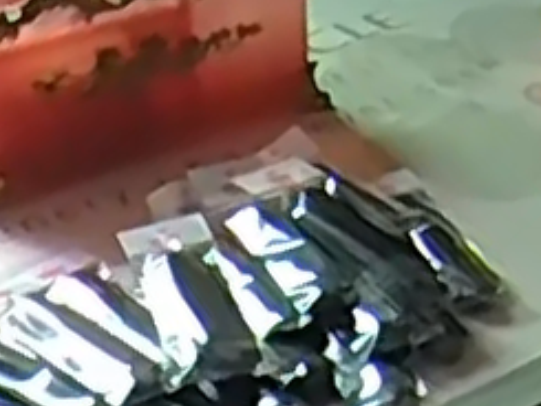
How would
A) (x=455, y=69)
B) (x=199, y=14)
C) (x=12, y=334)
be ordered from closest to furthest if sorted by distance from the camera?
1. (x=12, y=334)
2. (x=199, y=14)
3. (x=455, y=69)

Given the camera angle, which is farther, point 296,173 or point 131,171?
point 131,171

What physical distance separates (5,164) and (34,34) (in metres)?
0.085

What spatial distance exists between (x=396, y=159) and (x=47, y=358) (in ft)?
0.969

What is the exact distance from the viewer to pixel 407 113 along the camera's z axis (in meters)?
0.901

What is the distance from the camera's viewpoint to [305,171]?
78.7cm

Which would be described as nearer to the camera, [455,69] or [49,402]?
[49,402]

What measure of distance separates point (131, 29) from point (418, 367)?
311 mm

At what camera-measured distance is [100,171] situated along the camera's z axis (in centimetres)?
86.5

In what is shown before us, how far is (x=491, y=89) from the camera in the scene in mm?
938

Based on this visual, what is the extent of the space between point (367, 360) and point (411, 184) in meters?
0.193

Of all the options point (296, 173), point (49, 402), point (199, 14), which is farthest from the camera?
point (199, 14)

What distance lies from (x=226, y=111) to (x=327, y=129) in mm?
71

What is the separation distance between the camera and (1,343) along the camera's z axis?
0.673 m

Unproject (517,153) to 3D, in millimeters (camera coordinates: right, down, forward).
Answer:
(160, -32, 858)

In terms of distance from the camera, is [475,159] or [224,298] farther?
[475,159]

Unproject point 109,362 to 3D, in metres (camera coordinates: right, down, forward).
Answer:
(-0.077, 0.077, 0.642)

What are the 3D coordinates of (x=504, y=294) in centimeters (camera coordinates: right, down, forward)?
(12.5, 4.9, 71.2)

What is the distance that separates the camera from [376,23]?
1071 millimetres

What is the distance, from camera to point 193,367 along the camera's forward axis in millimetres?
625

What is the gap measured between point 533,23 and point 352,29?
0.471 ft

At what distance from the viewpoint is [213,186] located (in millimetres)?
779

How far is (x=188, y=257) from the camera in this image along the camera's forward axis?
728 millimetres
